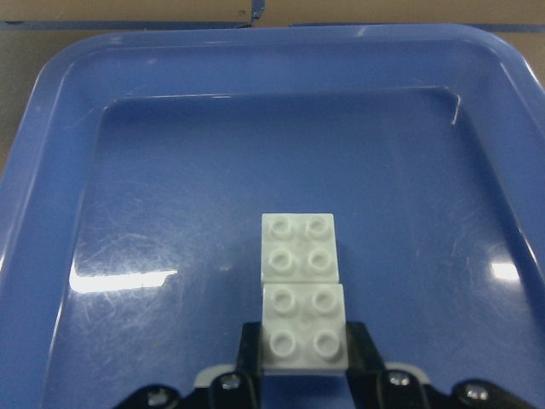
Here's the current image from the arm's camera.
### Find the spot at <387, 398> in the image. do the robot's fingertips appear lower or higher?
higher

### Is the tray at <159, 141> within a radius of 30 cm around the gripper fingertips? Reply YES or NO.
YES

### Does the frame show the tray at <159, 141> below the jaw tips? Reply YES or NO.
NO

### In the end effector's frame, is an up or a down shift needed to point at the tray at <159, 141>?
up

